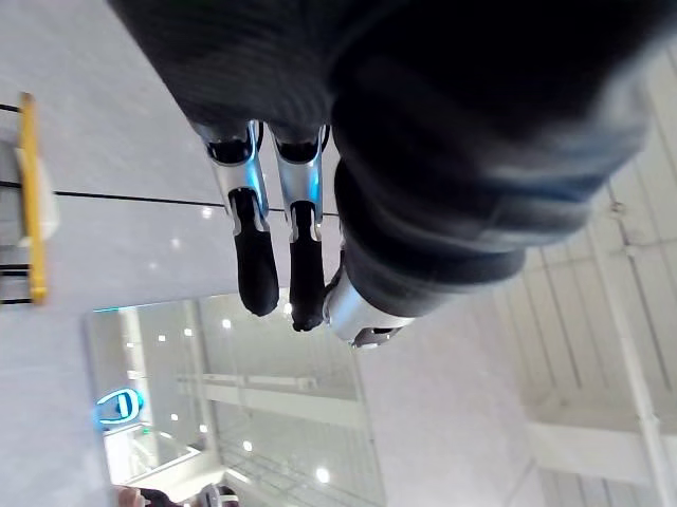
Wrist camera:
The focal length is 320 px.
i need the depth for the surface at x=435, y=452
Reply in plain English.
Looking through the camera, the surface at x=435, y=452 is about 100.5 cm away.

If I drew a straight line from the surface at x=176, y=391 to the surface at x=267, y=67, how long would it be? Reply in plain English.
A string stretched from the surface at x=176, y=391 to the surface at x=267, y=67 would measure 62.2 cm.

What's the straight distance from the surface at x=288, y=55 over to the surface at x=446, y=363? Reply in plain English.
Measured point to point, the surface at x=288, y=55 and the surface at x=446, y=363 are 120.2 cm apart.

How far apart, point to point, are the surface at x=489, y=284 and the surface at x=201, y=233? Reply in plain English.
The straight-line distance between the surface at x=489, y=284 and the surface at x=201, y=233 is 65.3 cm.

